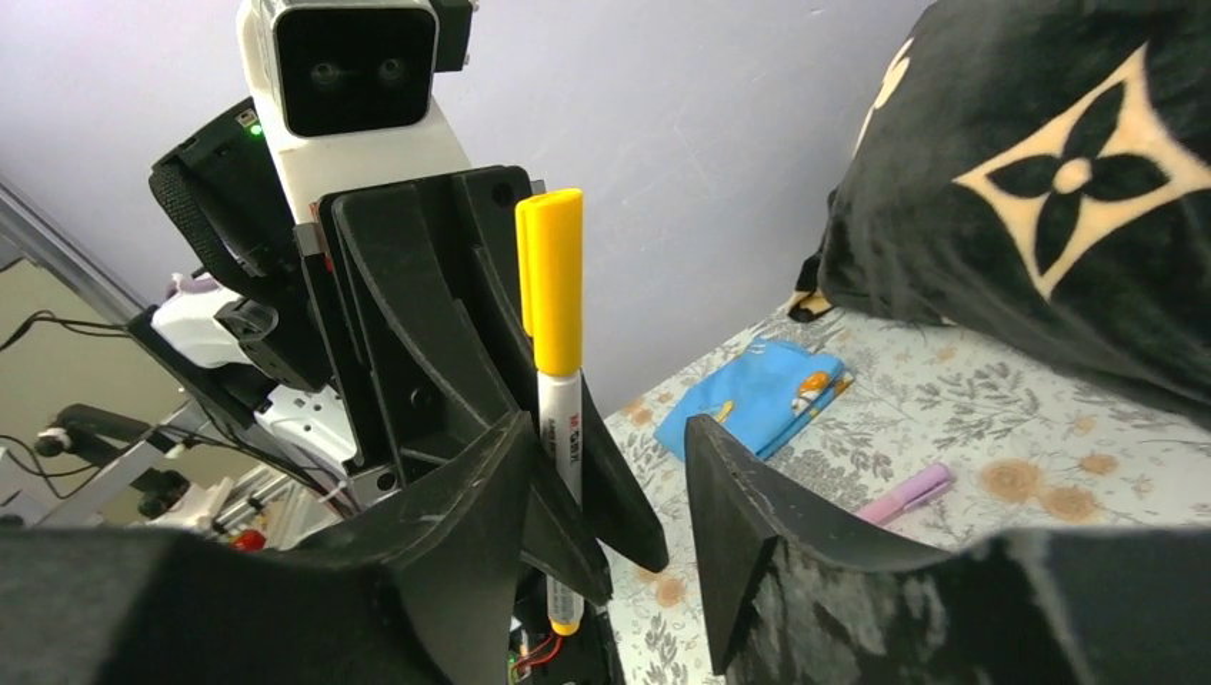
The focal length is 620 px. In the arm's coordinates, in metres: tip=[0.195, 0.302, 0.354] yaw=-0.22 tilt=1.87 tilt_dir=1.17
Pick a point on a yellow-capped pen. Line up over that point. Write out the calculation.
Yellow-capped pen: pixel (553, 210)
Where the gripper would land: (608, 425)
Offset right in the image ≈ 0.020 m (measured parallel to the ground, though from here the point appears left of the landing spot)
Offset up in the image ≈ -0.005 m (measured parallel to the ground, though from here the point appears above the landing spot)
Image right, in the arm's axes = (cos(yaw), sin(yaw)) = (cos(-0.22), sin(-0.22)) = (0.976, -0.218)
Image up, in the arm's axes = (-sin(yaw), cos(yaw)) = (0.218, 0.976)
Move = offset right × image right + offset up × image up = 0.020 × (0.976, -0.218) + (-0.005) × (0.218, 0.976) = (0.018, -0.009) m
New position = tip + move = (0.195, 0.302) + (0.018, -0.009) = (0.213, 0.293) m
Distance to move = √(0.018² + (-0.009)²) = 0.02012 m
Lined up to begin with (within 0.02 m)? 0.02012 ≥ 0.02, so no
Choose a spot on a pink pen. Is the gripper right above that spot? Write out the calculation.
Pink pen: pixel (931, 481)
Where the gripper would land: (608, 425)
Offset right in the image ≈ 0.089 m
Offset up in the image ≈ 0.237 m (measured parallel to the ground, though from here the point appears below the landing spot)
Image right, in the arm's axes = (cos(yaw), sin(yaw)) = (cos(-0.22), sin(-0.22)) = (0.976, -0.218)
Image up, in the arm's axes = (-sin(yaw), cos(yaw)) = (0.218, 0.976)
Move = offset right × image right + offset up × image up = 0.089 × (0.976, -0.218) + 0.237 × (0.218, 0.976) = (0.139, 0.212) m
New position = tip + move = (0.195, 0.302) + (0.139, 0.212) = (0.334, 0.514) m
Distance to move = √(0.139² + 0.212²) = 0.254 m
Lined up (within 0.02 m)? 0.254 ≥ 0.02, so no
